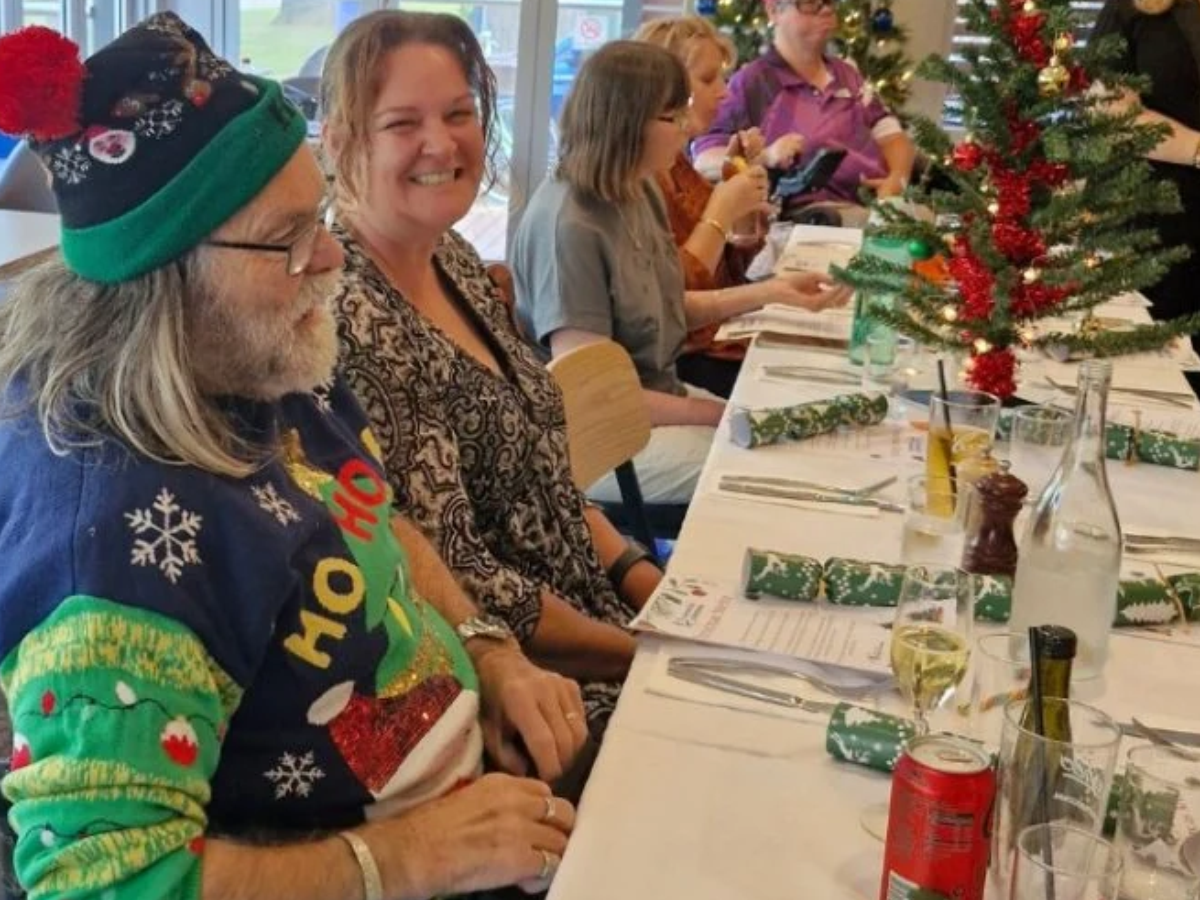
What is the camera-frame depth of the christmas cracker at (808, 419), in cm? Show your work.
Edge pixels: (729, 430), (888, 406)
Physical size across the line of sight ~ 21.5 cm
Apparent size = sqrt((888 - 729)**2 + (430 - 406)**2) = 161 px
Focal length ~ 1710 px
Distance from the camera = focal length * physical size / apparent size = 1710 * 21.5 / 161 = 228.4 cm
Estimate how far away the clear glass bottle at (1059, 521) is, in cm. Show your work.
Edge pixels: (1105, 362), (1077, 681)
Physical size across the line of sight ~ 29.1 cm
Apparent size = sqrt((1105 - 1077)**2 + (681 - 362)**2) = 320 px
Distance from the camera = focal length * physical size / apparent size = 1710 * 29.1 / 320 = 155.5 cm
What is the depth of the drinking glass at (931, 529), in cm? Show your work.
Edge pixels: (925, 477), (925, 567)
Physical size across the line of sight ~ 9.5 cm
Apparent size = 567 - 477 = 90 px
Distance from the camera = focal length * physical size / apparent size = 1710 * 9.5 / 90 = 180.5 cm
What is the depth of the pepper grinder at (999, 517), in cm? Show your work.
Edge pixels: (1001, 469), (985, 577)
Physical size across the line of sight ~ 11.2 cm
Apparent size = sqrt((1001 - 985)**2 + (577 - 469)**2) = 109 px
Distance from the camera = focal length * physical size / apparent size = 1710 * 11.2 / 109 = 175.7 cm
